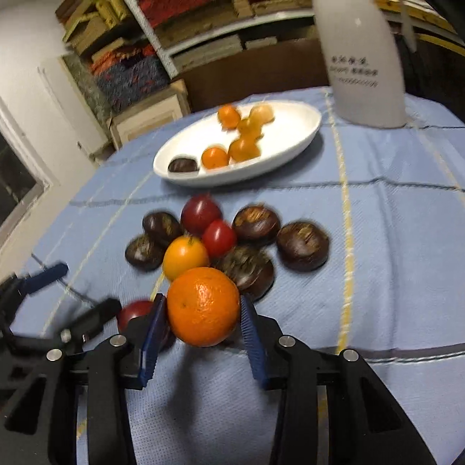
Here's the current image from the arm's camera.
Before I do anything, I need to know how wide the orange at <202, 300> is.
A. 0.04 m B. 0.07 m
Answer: A.
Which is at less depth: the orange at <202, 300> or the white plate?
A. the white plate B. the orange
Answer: B.
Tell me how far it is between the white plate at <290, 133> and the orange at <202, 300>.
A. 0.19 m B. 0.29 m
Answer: B.
